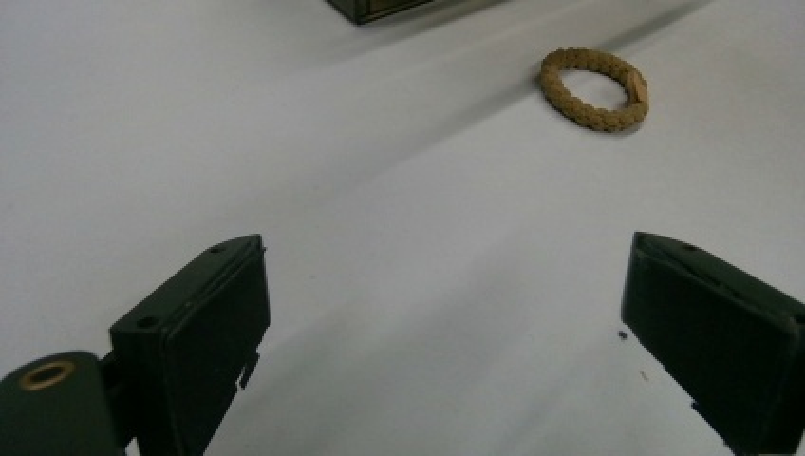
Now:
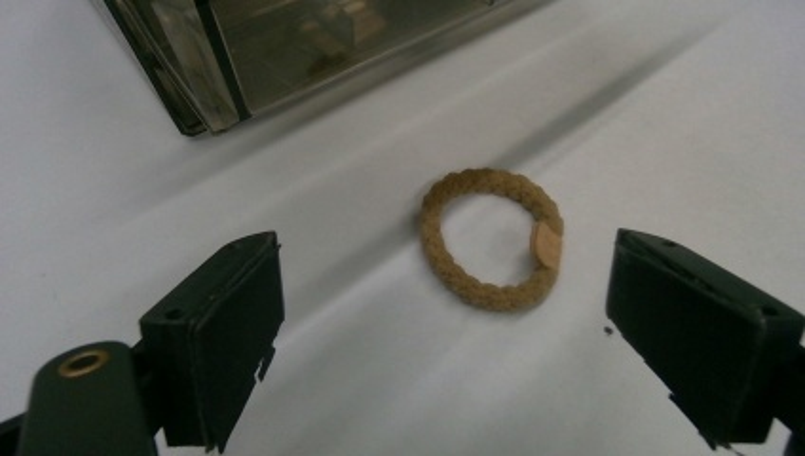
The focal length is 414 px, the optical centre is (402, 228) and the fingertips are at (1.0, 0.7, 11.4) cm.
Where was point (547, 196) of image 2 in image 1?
[632, 67]
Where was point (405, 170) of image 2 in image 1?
[520, 52]
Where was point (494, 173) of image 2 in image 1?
[590, 52]
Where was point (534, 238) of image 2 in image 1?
[630, 82]
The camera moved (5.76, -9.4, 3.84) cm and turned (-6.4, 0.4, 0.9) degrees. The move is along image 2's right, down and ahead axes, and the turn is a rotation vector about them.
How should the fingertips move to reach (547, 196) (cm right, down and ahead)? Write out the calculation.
Same point in image 1: (632, 67)
Lens distortion: small
Corrected for the turn = (632, 67) rotated by (6.4, -0.4, -0.9) degrees = (637, 8)
Disparity in y = 8 - 196 = -188 px
Pixels from centre = 8 - 228 = -220 px
Depth = (focal length * move down - pixels from centre * move ahead) / disparity = (414 * (-9.4) - (-220) * 3.84) / (-188) = (-3891.6 - (-844.8)) / (-188) = -3046.8 / (-188) = 16.2 cm
Right of the camera = (x - centre x) * depth / focal length = (547 - 402) * 16.2 / 414 = 5.7 cm
Down from the camera = (y - centre y) * depth / focal length = (196 - 228) * 16.2 / 414 = -1.3 cm
Offset = (right, down, depth) - fingertips = (5.7, -1.3, 16.2) - (1.0, 0.7, 11.4) = (4.7, -2.0, 4.8) cm
Would closing now pinch that exact spot? no
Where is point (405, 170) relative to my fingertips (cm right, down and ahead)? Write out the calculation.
Same point in image 1: (520, 52)
Lens distortion: small
Corrected for the turn = (520, 52) rotated by (6.4, -0.4, -0.9) degrees = (520, -7)
Disparity in y = -7 - 170 = -177 px
Pixels from centre = -7 - 228 = -235 px
Depth = (focal length * move down - pixels from centre * move ahead) / disparity = (414 * (-9.4) - (-235) * 3.84) / (-177) = (-3891.6 - (-902.4)) / (-177) = -2989.2 / (-177) = 16.9 cm
Right of the camera = (x - centre x) * depth / focal length = (405 - 402) * 16.9 / 414 = 0.1 cm
Down from the camera = (y - centre y) * depth / focal length = (170 - 228) * 16.9 / 414 = -2.4 cm
Offset = (right, down, depth) - fingertips = (0.1, -2.4, 16.9) - (1.0, 0.7, 11.4) = (-0.9, -3.1, 5.5) cm
Would closing now pinch that exact spot? no
